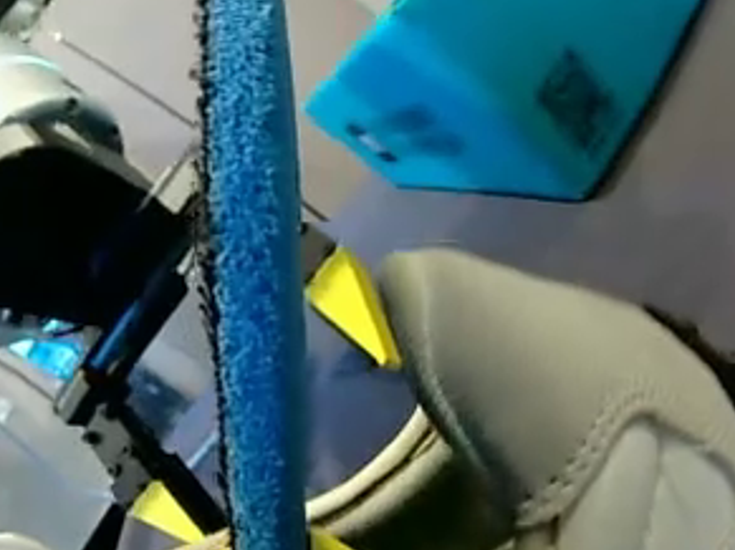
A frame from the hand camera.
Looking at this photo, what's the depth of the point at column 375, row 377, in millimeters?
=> 358
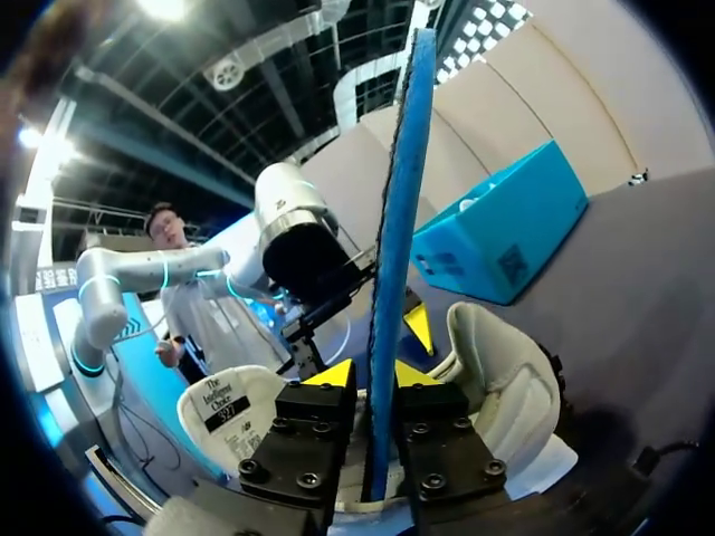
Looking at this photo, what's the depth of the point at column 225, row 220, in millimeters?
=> 5439
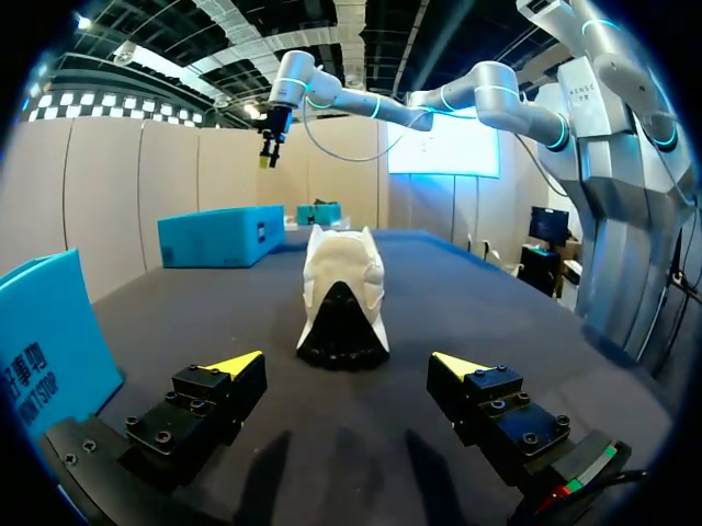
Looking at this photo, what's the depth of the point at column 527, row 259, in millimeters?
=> 2022
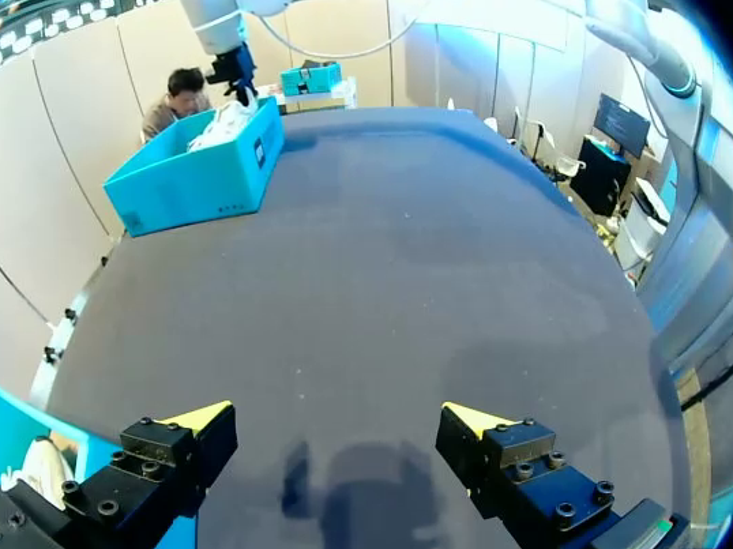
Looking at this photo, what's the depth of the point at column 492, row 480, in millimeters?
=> 61
